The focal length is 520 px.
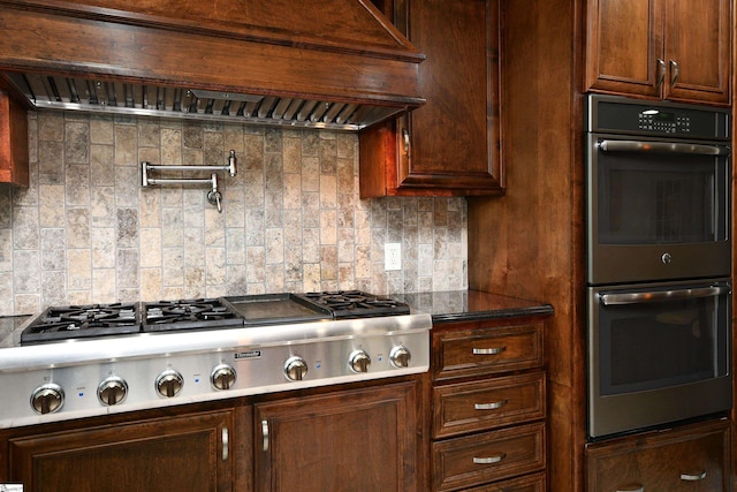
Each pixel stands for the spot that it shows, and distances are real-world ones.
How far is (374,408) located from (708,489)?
5.09 feet

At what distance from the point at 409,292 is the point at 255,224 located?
2.56 ft

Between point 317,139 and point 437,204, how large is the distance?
65 cm

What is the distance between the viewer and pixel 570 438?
1938mm

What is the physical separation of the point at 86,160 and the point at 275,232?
743 millimetres

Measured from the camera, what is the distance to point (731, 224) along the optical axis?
2191mm

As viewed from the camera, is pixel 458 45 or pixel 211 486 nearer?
pixel 211 486

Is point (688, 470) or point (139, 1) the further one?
point (688, 470)

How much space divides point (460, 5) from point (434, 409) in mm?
1606

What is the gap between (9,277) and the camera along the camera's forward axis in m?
1.83

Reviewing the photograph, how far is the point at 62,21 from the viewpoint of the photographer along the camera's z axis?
55.4 inches

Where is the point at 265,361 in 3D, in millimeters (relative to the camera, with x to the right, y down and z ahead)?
(-305, 341, 1548)

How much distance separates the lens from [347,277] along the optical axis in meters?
2.32

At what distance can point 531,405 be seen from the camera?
1989 millimetres

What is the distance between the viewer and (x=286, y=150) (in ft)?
7.20

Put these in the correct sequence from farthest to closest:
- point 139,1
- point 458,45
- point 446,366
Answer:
point 458,45 → point 446,366 → point 139,1

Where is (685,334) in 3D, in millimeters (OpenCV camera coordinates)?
(1281, 358, 2111)

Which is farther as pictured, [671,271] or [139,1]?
[671,271]

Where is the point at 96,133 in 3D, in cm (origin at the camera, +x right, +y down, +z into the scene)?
(-100, -41, 192)

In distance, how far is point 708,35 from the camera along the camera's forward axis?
7.04 feet

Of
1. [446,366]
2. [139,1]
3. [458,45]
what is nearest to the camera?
[139,1]

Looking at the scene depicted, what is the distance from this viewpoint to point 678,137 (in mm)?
2064

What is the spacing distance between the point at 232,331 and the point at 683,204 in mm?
1809
